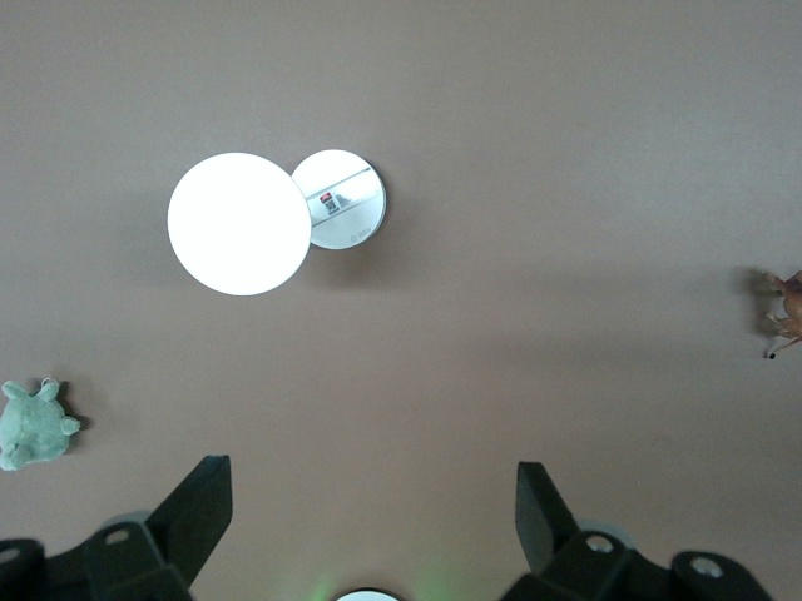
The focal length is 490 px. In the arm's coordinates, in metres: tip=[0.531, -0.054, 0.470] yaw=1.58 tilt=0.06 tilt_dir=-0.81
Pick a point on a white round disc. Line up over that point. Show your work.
White round disc: pixel (238, 215)
Spot straight below the gripper: (412, 307)
Offset right in the image: about -0.136 m
Offset up in the image: about 0.109 m
Image right, in the arm's axes = (cos(yaw), sin(yaw)) = (cos(1.58), sin(1.58)) = (-0.009, 1.000)
Image up, in the arm's axes = (-sin(yaw), cos(yaw)) = (-1.000, -0.009)
Move = offset right * image right + offset up * image up = -0.136 * (-0.009, 1.000) + 0.109 * (-1.000, -0.009) = (-0.108, -0.137) m
Goal = tip + move = (0.531, -0.054) + (-0.108, -0.137) = (0.423, -0.191) m
Distance to move = sqrt((-0.108)^2 + (-0.137)^2) = 0.174 m
Already lined up (within 0.02 m)? 0.174 >= 0.02, so no
